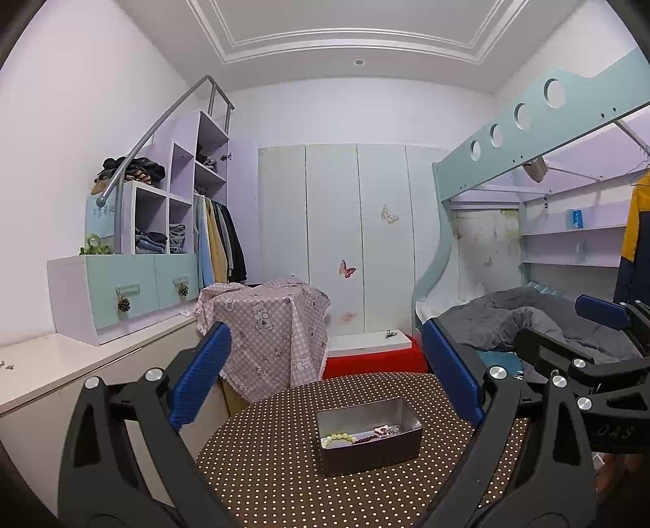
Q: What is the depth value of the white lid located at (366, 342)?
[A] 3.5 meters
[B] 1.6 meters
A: [B] 1.6 meters
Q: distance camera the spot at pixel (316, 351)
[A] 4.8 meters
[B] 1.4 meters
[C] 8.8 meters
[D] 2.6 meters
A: [B] 1.4 meters
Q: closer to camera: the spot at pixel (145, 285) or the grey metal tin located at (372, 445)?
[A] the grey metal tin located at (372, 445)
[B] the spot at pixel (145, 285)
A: [A] the grey metal tin located at (372, 445)
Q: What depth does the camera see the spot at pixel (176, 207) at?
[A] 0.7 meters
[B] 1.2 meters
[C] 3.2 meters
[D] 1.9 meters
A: [B] 1.2 meters
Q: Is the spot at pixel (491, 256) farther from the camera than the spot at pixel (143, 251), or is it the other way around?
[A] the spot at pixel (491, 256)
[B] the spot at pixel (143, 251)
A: [A] the spot at pixel (491, 256)
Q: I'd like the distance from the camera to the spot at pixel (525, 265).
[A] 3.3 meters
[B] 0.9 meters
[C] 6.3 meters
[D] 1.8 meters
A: [D] 1.8 meters
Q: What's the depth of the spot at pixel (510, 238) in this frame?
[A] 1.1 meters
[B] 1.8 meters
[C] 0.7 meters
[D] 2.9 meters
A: [B] 1.8 meters
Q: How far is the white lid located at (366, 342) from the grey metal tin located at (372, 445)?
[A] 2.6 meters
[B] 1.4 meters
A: [B] 1.4 meters
